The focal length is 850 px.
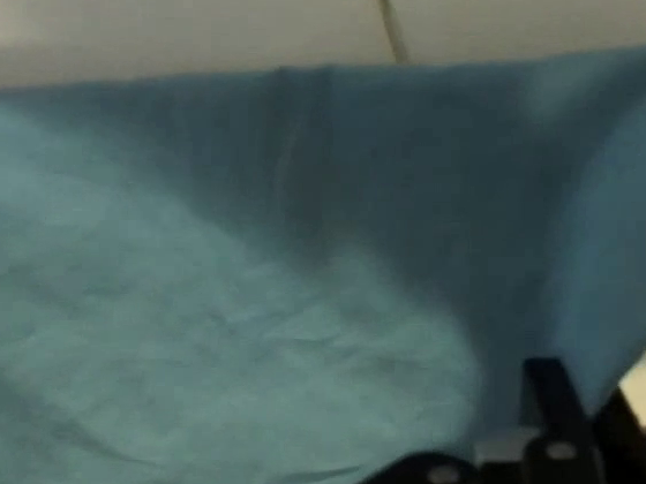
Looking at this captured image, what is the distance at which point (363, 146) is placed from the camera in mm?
173

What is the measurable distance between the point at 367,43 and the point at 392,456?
85mm

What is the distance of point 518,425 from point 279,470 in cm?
5.1

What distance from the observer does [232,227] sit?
176 millimetres

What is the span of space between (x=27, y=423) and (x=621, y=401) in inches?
4.75

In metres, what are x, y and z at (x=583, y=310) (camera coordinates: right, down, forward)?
(0.050, 0.013, 0.157)

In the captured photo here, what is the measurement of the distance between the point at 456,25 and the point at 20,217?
0.097 m

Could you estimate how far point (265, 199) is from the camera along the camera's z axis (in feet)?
0.572

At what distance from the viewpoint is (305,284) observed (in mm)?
175

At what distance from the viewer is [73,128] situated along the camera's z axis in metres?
0.178

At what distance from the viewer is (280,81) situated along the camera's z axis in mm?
175

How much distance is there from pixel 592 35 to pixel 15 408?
0.142 m

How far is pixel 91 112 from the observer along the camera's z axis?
0.178 m

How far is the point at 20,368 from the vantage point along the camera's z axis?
0.596ft

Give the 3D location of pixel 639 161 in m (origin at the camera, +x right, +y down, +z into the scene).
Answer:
(0.061, -0.016, 0.159)

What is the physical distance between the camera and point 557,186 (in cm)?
16.5

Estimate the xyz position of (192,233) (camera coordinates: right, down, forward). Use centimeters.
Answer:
(-2.6, -0.1, 17.7)
